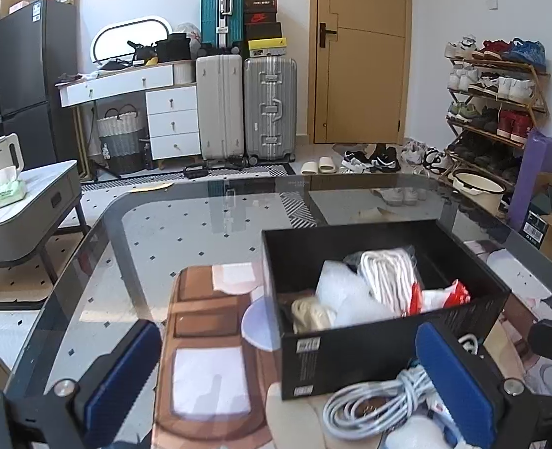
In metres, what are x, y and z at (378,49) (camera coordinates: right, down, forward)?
(0.865, -1.525, 2.232)

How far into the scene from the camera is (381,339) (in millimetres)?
170

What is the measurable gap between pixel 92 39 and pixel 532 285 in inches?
111.18

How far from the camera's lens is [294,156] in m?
2.14

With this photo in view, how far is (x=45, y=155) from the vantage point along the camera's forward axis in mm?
1703

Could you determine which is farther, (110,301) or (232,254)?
(232,254)

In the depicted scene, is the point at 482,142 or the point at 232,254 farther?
the point at 482,142

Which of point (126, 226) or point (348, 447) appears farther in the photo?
point (126, 226)

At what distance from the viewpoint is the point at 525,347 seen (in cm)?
20.4

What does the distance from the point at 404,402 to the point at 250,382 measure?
11.1 cm

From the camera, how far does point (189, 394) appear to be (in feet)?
0.63

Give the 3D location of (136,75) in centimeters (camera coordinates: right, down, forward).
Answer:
(-90.9, -96.3, 166.2)

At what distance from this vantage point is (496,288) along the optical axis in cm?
19.3

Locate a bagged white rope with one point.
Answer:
(386, 273)

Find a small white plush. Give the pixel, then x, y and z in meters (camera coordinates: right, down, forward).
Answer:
(418, 442), at (0.085, 0.132, 0.135)

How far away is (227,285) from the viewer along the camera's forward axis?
306 mm

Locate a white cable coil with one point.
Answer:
(374, 402)

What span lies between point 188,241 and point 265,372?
227 mm

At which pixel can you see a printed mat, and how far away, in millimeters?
(212,380), 206 millimeters

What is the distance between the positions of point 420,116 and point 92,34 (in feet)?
9.36

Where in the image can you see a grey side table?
[13,221]

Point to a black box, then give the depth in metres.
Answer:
(384,348), 0.175 metres

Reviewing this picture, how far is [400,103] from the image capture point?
2.49 metres
